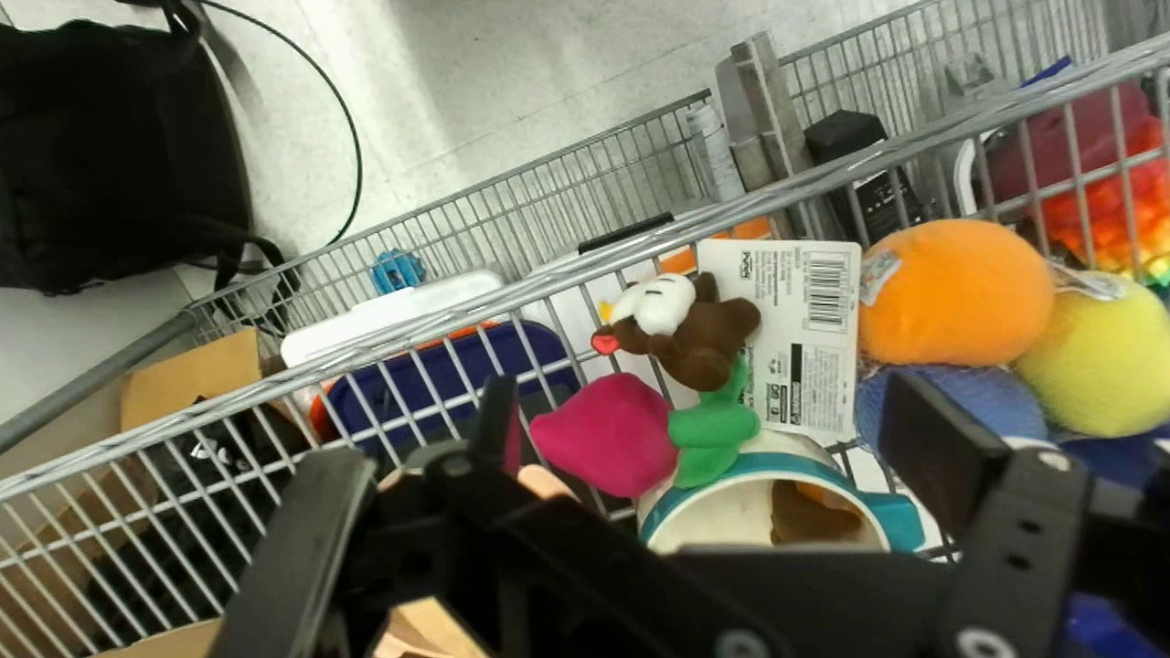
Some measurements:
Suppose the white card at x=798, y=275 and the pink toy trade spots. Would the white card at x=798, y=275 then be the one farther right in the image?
no
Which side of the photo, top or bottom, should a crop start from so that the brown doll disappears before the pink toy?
top
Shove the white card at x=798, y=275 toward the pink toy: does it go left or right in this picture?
left
